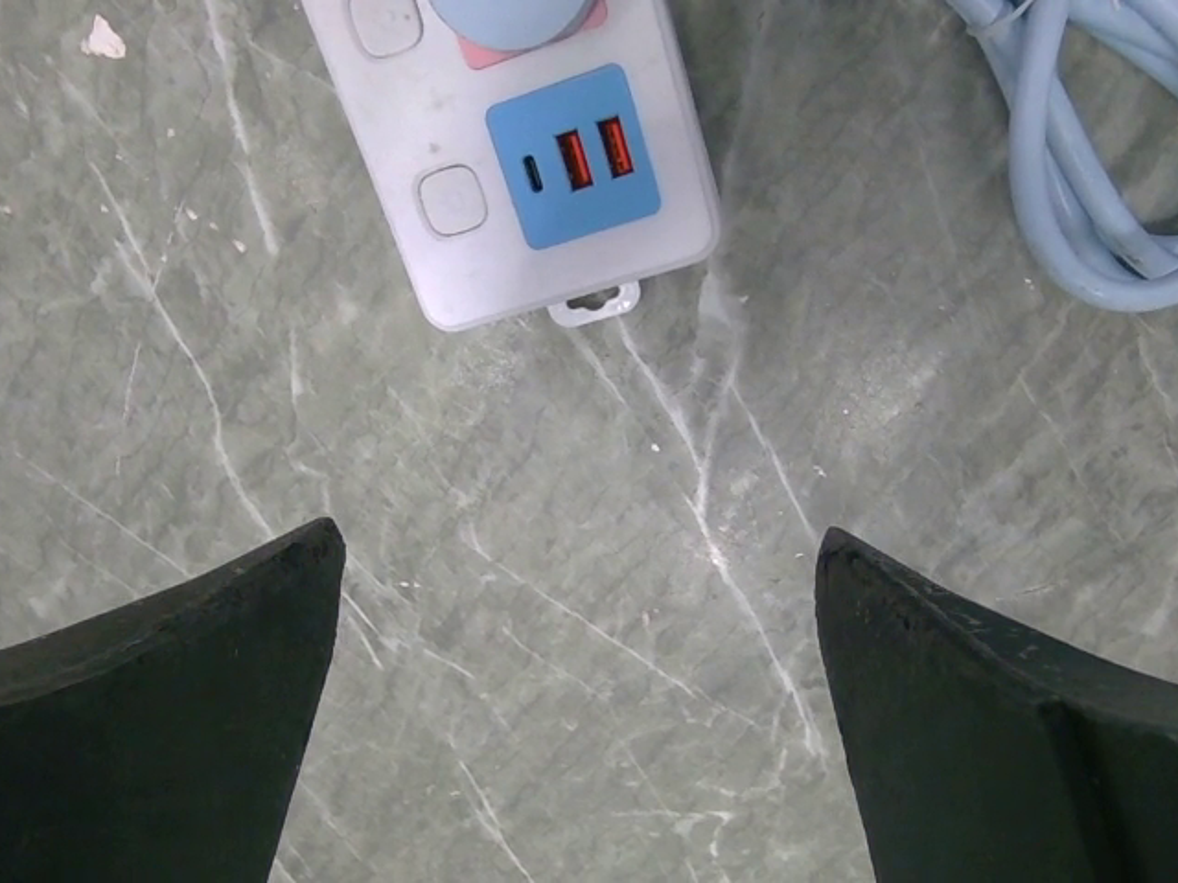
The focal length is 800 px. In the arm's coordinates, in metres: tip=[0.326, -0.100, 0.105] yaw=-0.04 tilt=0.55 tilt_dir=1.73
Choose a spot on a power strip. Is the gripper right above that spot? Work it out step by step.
Power strip: pixel (518, 102)
Where the gripper would land: (630, 396)
Offset right in the picture ≈ -0.023 m
Offset up in the picture ≈ 0.079 m
Picture right, in the arm's axes = (cos(yaw), sin(yaw)) = (cos(-0.04), sin(-0.04)) = (0.999, -0.040)
Picture up, in the arm's axes = (-sin(yaw), cos(yaw)) = (0.040, 0.999)
Move = offset right × picture right + offset up × picture up = -0.023 × (0.999, -0.040) + 0.079 × (0.040, 0.999) = (-0.020, 0.080) m
New position = tip + move = (0.326, -0.100) + (-0.020, 0.080) = (0.306, -0.020) m
Distance to move = √((-0.020)² + 0.080²) = 0.082 m
Lined up (within 0.02 m)? 0.082 ≥ 0.02, so no
